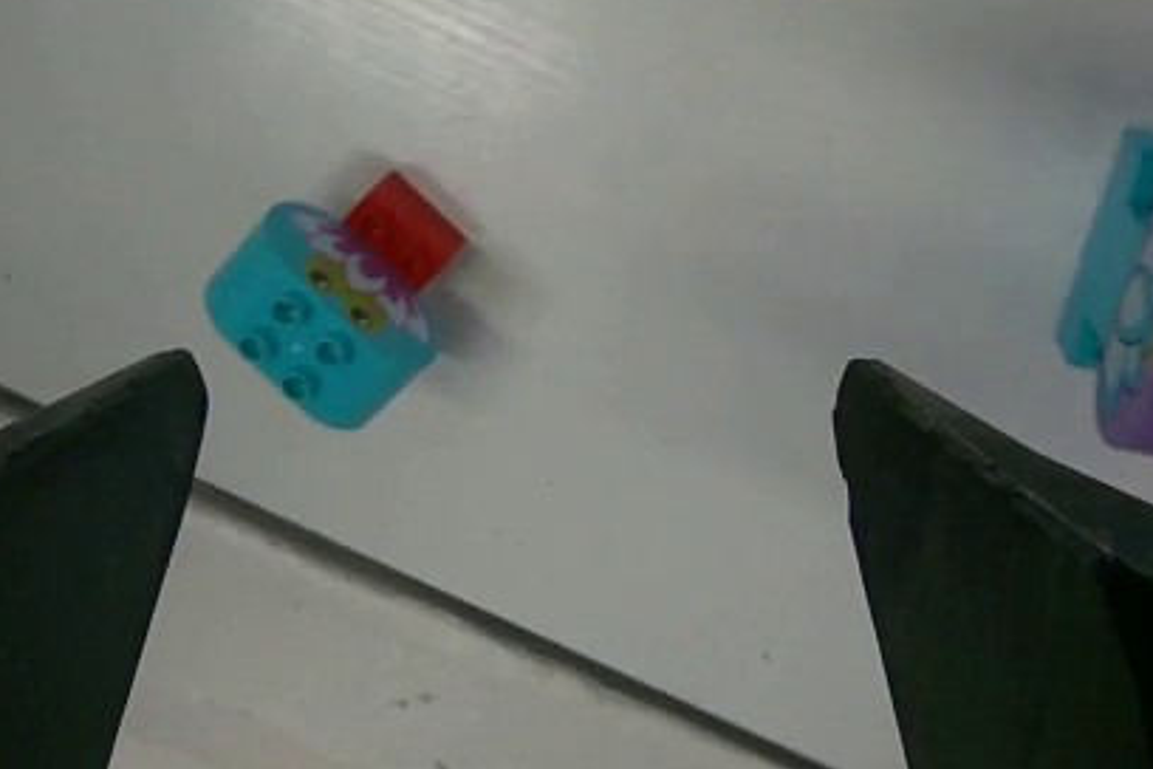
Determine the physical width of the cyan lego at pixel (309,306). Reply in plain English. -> Something like 6.0 centimetres.
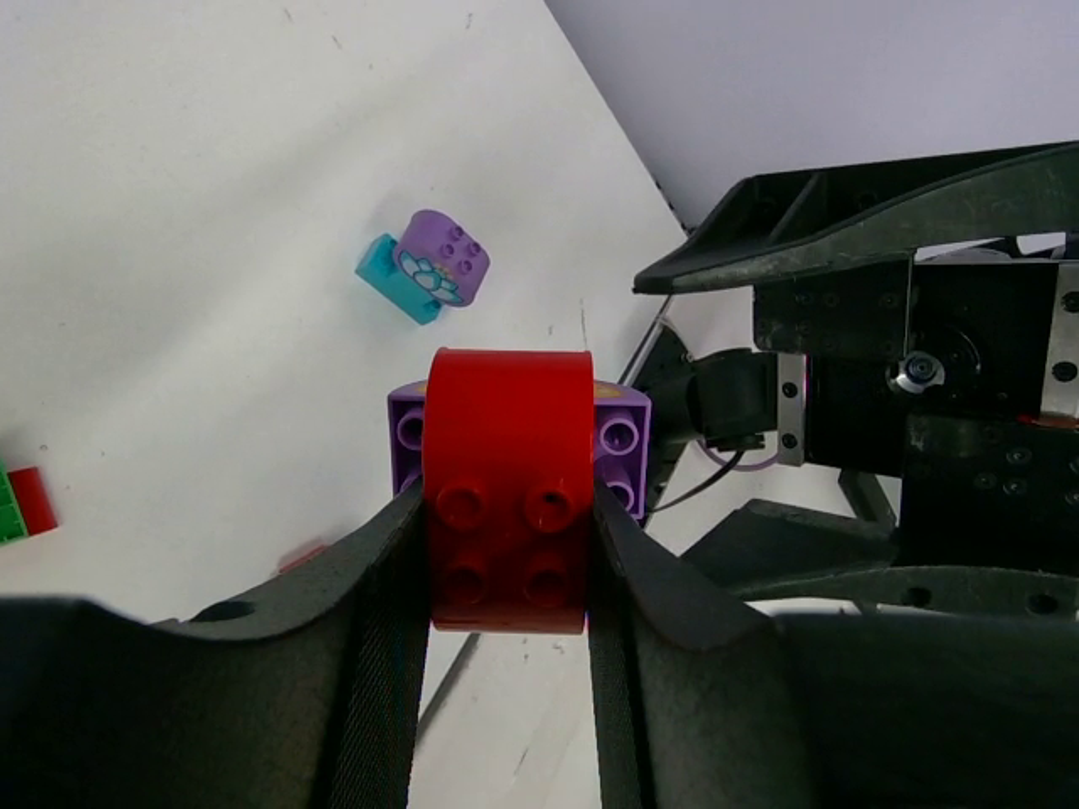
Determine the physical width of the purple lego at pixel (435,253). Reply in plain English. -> Something like 6.1 centimetres.
